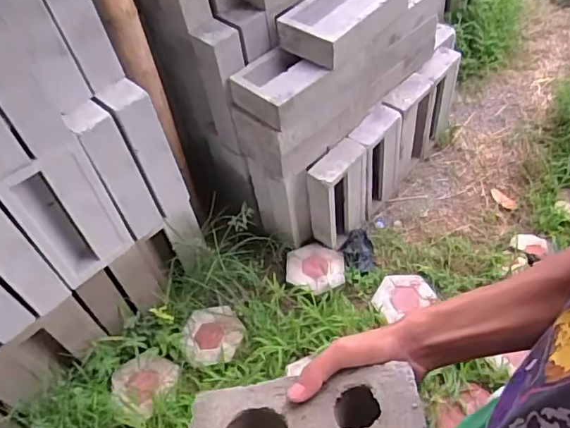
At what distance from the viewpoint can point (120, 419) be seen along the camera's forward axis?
1497 millimetres

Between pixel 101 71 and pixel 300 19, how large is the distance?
1.828ft

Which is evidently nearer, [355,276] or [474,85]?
[355,276]

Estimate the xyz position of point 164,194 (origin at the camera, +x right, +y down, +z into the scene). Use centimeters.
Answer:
(-34.4, -5.6, 152.1)

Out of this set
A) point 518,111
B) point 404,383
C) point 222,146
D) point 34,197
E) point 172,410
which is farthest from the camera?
point 518,111

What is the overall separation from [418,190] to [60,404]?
1.412 metres

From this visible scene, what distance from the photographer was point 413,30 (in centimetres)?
173.4

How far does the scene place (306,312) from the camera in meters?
1.660

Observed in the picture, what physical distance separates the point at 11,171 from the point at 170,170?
0.436 meters

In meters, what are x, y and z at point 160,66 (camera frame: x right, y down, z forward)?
(-0.334, -0.401, 1.443)

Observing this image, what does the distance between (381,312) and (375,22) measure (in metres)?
0.901

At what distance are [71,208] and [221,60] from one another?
561 millimetres

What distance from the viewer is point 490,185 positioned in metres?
1.964

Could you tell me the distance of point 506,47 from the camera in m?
2.416

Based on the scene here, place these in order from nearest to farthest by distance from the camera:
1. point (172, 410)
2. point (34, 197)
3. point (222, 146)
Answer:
point (34, 197) < point (172, 410) < point (222, 146)

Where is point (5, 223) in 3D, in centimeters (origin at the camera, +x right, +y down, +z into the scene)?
(-61.1, 2.2, 118.9)

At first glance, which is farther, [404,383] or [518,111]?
[518,111]

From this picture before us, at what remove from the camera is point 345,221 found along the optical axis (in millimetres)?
1838

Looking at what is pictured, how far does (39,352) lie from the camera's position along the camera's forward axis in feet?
4.588

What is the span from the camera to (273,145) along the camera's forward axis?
4.877ft

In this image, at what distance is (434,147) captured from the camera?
2.109 metres

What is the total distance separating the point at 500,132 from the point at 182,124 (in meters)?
1.354

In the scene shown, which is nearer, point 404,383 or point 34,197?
point 404,383
